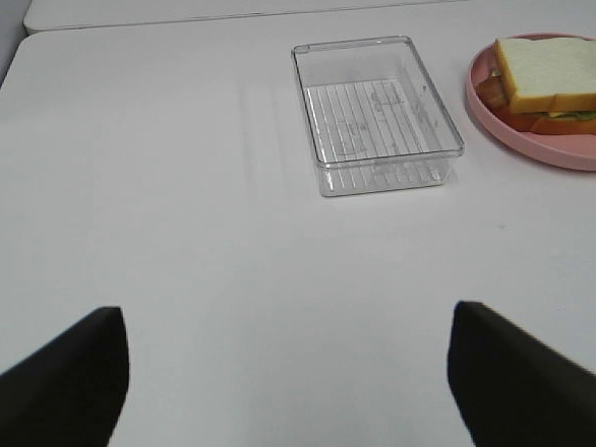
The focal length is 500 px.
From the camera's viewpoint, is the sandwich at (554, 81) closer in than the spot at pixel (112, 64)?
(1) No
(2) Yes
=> 2
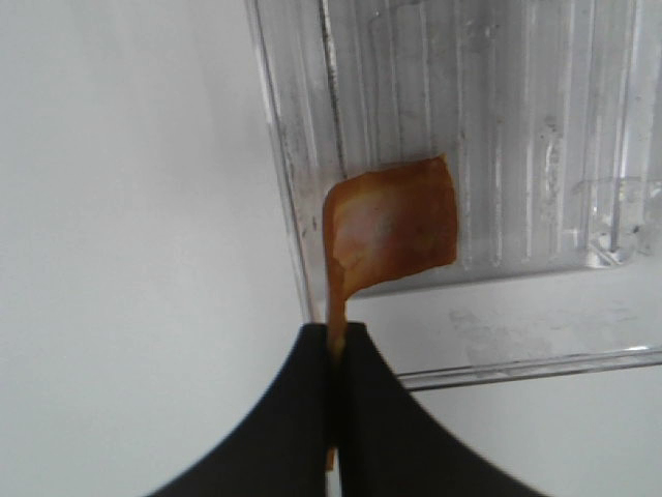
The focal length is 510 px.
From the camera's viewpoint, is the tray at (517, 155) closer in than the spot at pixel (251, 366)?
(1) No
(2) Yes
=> 2
